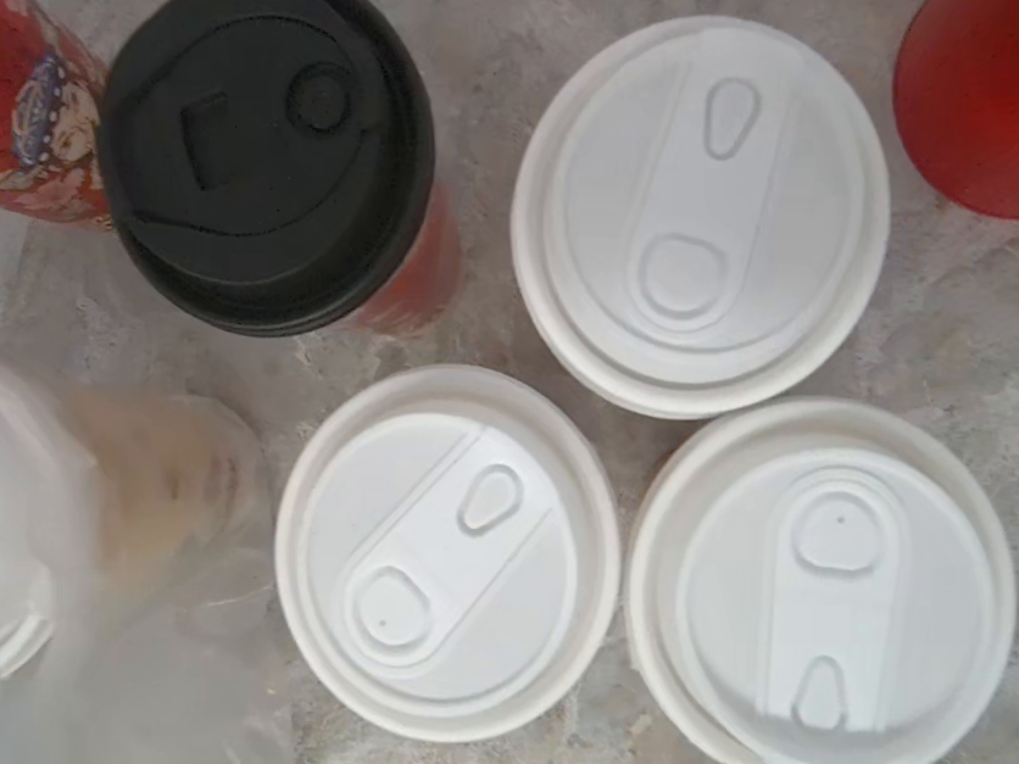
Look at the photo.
the white-lidded cup located at (700, 218) width across ... 89 millimetres
depth to the white lid located at (822, 558) ... 186 millimetres
